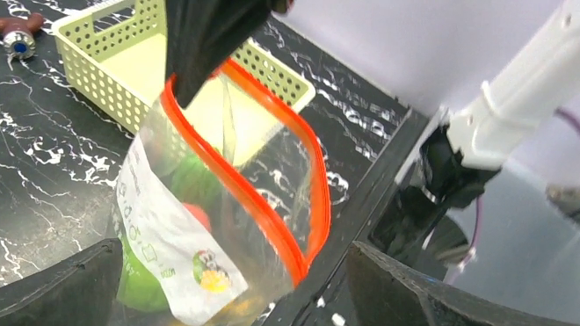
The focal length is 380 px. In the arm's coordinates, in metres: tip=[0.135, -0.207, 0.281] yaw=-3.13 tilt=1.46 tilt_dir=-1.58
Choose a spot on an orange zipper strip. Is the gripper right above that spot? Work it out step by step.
Orange zipper strip: at (246, 196)
Going straight down, the gripper lands at: (193, 313)
Offset right in the picture ≈ 0.010 m
Offset up in the picture ≈ 0.036 m
Picture right, in the arm's axes = (cos(yaw), sin(yaw)) = (cos(-3.13), sin(-3.13)) = (-1.000, -0.012)
Picture up, in the arm's axes = (-sin(yaw), cos(yaw)) = (0.012, -1.000)
Move = offset right × picture right + offset up × picture up = 0.010 × (-1.000, -0.012) + 0.036 × (0.012, -1.000) = (-0.010, -0.036) m
Target = tip + move = (0.135, -0.207) + (-0.010, -0.036) = (0.125, -0.243) m
Distance to move = √((-0.010)² + (-0.036)²) = 0.037 m
Lined up (within 0.02 m)? 0.037 ≥ 0.02, so no
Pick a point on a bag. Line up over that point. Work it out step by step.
Bag: at (163, 244)
Going straight down, the gripper lands at: (193, 313)
Offset right in the picture ≈ -0.023 m
Offset up in the picture ≈ 0.031 m
Picture right, in the arm's axes = (cos(yaw), sin(yaw)) = (cos(-3.13), sin(-3.13)) = (-1.000, -0.012)
Picture up, in the arm's axes = (-sin(yaw), cos(yaw)) = (0.012, -1.000)
Move = offset right × picture right + offset up × picture up = -0.023 × (-1.000, -0.012) + 0.031 × (0.012, -1.000) = (0.023, -0.031) m
Target = tip + move = (0.135, -0.207) + (0.023, -0.031) = (0.158, -0.238) m
Distance to move = √(0.023² + (-0.031)²) = 0.039 m
Lined up before the move (within 0.02 m)? 0.039 ≥ 0.02, so no
